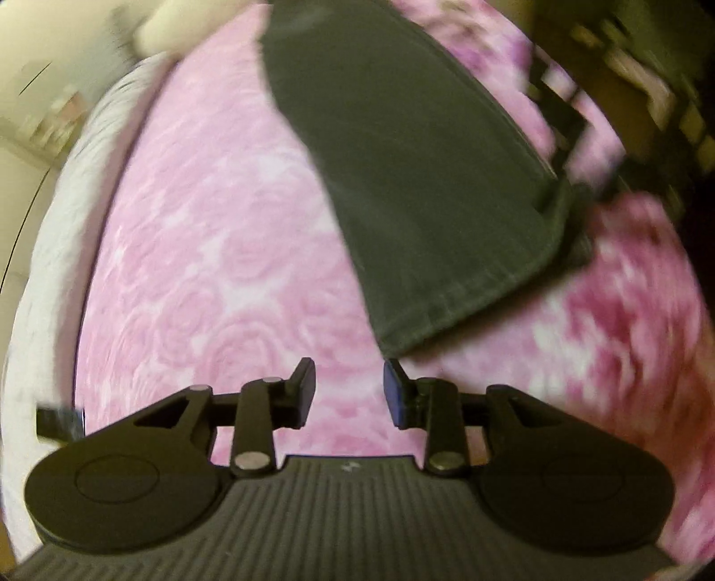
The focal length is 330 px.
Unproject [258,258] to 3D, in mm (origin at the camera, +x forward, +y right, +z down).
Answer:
(309, -91, -26)

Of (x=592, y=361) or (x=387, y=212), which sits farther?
(x=387, y=212)

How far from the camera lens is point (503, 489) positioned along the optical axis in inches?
2.01

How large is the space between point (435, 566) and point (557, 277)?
0.595 feet

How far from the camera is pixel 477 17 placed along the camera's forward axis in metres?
0.282

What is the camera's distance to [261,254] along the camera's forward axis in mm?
309

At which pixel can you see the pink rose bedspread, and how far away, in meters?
[214, 249], 0.355 meters

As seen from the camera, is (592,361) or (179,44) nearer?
(592,361)

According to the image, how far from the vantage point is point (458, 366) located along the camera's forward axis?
0.604 feet

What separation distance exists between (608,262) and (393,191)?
159 millimetres

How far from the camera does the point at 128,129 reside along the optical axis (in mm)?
716

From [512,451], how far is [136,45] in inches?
64.31

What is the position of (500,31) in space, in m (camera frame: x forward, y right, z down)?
(0.258, 0.160, -0.278)

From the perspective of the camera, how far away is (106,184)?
63.5 centimetres

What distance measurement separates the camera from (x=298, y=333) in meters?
0.253

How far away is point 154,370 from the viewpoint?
1.108 feet

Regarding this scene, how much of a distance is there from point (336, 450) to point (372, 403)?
1.63 inches

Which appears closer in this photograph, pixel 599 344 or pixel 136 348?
pixel 599 344
